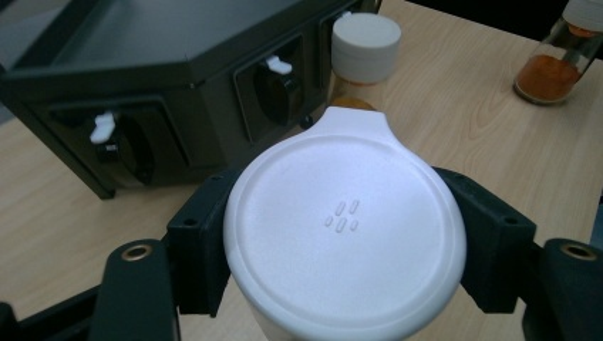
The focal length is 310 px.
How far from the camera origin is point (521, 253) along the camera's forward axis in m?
0.073

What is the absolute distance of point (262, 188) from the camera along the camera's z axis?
90mm

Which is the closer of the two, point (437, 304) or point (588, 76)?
point (437, 304)

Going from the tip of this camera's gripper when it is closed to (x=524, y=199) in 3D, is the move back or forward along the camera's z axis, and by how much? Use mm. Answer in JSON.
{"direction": "forward", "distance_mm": 252}

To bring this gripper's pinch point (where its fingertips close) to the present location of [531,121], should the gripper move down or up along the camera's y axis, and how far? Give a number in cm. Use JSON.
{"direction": "up", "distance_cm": 8.2}

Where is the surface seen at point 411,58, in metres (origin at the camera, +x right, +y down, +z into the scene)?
(0.203, -0.208, 0.568)

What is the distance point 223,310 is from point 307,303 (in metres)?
0.261

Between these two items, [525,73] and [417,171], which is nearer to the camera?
[417,171]

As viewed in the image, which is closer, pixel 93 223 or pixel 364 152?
pixel 364 152

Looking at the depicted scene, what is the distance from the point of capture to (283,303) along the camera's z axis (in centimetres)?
7.0

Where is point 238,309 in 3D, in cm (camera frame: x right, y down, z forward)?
(-6.1, 13.3, 29.7)

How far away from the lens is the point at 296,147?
0.099 meters

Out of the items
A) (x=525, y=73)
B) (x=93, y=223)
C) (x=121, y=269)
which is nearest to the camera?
(x=121, y=269)

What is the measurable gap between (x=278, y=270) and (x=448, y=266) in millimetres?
42

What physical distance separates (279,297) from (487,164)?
0.413 m

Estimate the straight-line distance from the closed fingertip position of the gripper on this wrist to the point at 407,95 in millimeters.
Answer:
432

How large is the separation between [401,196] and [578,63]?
1.727ft

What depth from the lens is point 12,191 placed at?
0.367m

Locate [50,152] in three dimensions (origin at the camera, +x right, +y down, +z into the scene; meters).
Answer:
(-0.334, -0.025, 0.407)

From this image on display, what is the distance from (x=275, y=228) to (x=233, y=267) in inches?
0.57

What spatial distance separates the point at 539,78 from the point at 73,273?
655 millimetres

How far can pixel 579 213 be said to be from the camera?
0.355m

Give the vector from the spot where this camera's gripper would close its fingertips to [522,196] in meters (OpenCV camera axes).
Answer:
(0.256, 0.023, 0.255)

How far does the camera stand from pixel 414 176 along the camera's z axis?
0.296 feet

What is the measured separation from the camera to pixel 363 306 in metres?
0.070

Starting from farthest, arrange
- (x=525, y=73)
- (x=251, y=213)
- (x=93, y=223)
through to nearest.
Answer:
(x=525, y=73) → (x=93, y=223) → (x=251, y=213)

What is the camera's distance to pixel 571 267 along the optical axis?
0.201ft
